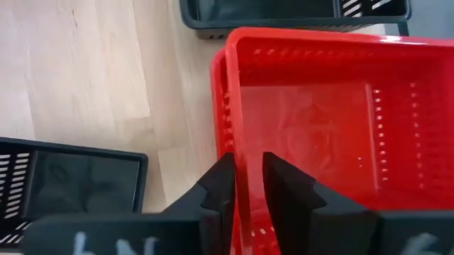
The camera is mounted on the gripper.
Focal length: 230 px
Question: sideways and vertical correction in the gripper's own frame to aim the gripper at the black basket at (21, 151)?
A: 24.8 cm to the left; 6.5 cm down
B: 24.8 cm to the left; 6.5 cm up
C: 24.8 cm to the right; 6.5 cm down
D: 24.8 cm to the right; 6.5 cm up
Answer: A

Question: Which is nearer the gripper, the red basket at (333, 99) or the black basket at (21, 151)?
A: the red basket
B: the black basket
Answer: A

